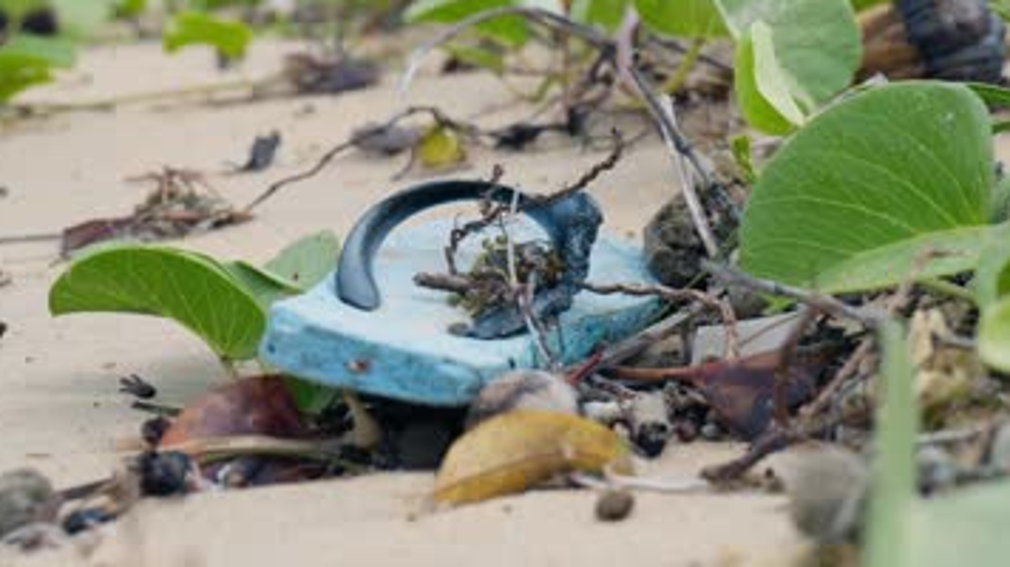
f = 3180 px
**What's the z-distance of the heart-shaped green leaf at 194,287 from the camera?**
The camera sees the heart-shaped green leaf at 194,287 at a depth of 105.3 cm.

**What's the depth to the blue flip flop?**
Measured from the camera, the blue flip flop is 103.5 cm away.

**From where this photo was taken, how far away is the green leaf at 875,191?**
Measured from the camera, the green leaf at 875,191 is 102.7 cm away.

